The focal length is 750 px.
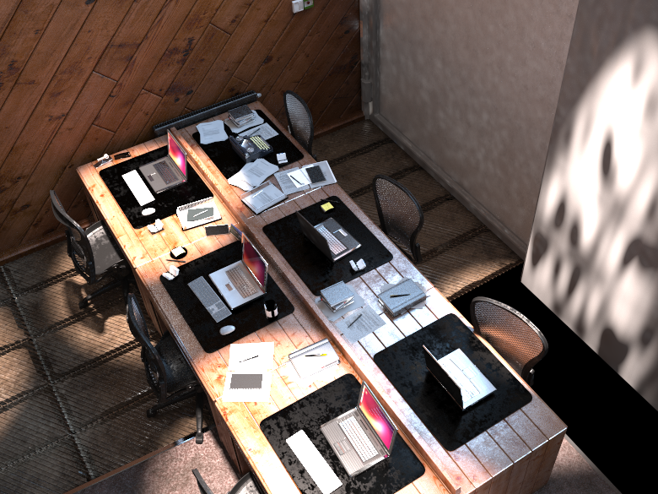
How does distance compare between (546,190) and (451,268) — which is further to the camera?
(451,268)

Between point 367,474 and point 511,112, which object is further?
point 511,112

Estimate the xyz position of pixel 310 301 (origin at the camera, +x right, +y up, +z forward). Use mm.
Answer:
(-124, -374, 5192)

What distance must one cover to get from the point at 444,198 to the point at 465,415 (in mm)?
2923

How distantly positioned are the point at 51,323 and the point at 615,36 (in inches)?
188

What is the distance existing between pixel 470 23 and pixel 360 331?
2.63m

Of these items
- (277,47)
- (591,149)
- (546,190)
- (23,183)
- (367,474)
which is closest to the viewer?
(367,474)

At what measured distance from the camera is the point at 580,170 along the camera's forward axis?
194 inches

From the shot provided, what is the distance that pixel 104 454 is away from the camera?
5.39m

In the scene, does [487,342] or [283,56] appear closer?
[487,342]

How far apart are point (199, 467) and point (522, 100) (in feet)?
11.8

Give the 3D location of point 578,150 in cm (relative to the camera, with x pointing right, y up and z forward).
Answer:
(165, 64, 487)

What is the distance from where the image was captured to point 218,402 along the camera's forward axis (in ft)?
15.6

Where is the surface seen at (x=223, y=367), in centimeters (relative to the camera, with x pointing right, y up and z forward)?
(-69, -79, 495)

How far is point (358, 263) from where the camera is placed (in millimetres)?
5503

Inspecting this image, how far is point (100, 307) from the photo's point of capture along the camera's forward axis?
6339 mm

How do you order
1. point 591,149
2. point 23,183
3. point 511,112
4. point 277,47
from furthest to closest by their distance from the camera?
point 277,47, point 23,183, point 511,112, point 591,149

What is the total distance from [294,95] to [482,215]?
78.4 inches

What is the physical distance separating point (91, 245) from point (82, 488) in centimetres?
195

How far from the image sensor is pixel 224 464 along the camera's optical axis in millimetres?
5272

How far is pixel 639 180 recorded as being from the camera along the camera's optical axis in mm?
4494

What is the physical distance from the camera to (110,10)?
19.3 ft

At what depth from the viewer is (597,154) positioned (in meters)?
4.72
